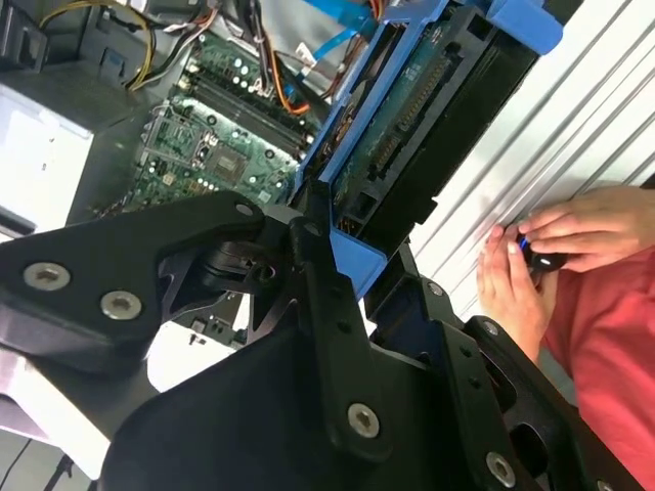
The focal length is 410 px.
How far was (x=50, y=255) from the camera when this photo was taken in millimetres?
69

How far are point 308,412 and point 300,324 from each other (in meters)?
0.02

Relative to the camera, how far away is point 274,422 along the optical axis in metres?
0.07

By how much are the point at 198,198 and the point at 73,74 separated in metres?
0.39

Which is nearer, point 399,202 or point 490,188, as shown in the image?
point 399,202

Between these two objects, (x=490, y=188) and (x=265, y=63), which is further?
(x=490, y=188)

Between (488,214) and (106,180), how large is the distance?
454 millimetres

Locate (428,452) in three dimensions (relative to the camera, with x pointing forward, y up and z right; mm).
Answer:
(71, -37, 18)

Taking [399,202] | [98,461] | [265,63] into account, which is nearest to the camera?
[98,461]

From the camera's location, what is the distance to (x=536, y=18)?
0.10 metres

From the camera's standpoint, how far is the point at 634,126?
1.535ft

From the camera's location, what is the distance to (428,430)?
0.247 feet

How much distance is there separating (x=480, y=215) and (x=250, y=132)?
1.015 ft

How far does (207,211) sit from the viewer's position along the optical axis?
100 mm

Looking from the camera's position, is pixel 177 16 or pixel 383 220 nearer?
pixel 383 220

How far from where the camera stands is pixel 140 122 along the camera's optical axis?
425 mm

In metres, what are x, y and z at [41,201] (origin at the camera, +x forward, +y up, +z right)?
(0.361, 0.038, -0.255)

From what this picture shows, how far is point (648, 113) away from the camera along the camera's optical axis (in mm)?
460

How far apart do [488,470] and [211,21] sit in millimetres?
450

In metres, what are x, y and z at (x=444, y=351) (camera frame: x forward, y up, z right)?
(0.090, -0.024, 0.027)

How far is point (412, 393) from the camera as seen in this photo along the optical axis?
0.08 metres

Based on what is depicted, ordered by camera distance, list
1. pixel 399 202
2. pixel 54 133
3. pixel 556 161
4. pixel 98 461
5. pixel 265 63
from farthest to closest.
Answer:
pixel 556 161, pixel 265 63, pixel 54 133, pixel 399 202, pixel 98 461

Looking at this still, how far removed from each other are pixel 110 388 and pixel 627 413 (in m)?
0.71
